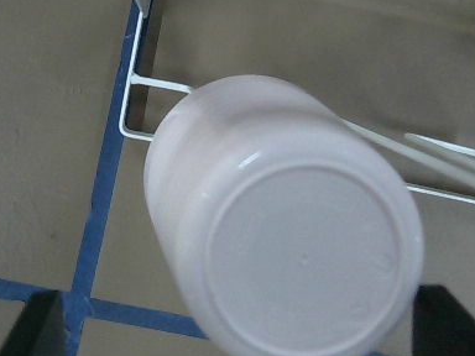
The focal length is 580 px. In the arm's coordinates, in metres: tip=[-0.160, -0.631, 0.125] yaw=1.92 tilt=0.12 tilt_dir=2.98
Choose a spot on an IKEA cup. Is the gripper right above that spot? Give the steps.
IKEA cup: pixel (288, 275)
Going straight down, the gripper lands at: (234, 300)
Error right in the image ≈ 0.008 m
Error up in the image ≈ 0.017 m
Image right, in the arm's axes = (cos(yaw), sin(yaw)) = (cos(1.92), sin(1.92)) = (-0.342, 0.940)
Image up, in the arm's axes = (-sin(yaw), cos(yaw)) = (-0.940, -0.342)
Move = error right × image right + error up × image up = 0.008 × (-0.342, 0.940) + 0.017 × (-0.940, -0.342) = (-0.019, 0.002) m
Goal = tip + move = (-0.160, -0.631) + (-0.019, 0.002) = (-0.179, -0.629) m
Distance to move = √((-0.019)² + 0.002²) = 0.019 m
Lined up (within 0.02 m)? 0.019 < 0.02, so yes
